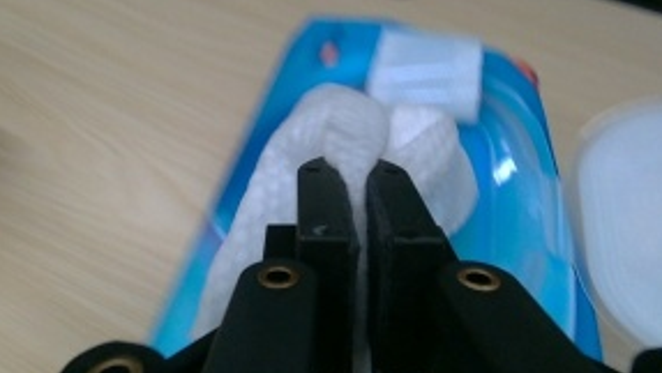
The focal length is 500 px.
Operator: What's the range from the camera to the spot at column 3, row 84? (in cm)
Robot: The camera is 26.2 cm from the spot at column 3, row 84.
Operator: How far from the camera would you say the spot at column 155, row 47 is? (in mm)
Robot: Looks like 301 mm.
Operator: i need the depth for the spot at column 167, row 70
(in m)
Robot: It's 0.288 m away.
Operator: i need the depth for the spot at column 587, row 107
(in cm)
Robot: I'd estimate 31.7 cm.
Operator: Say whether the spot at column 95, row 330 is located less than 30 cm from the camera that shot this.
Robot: Yes.
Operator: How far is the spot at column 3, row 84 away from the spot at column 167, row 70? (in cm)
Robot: Around 8.9 cm.
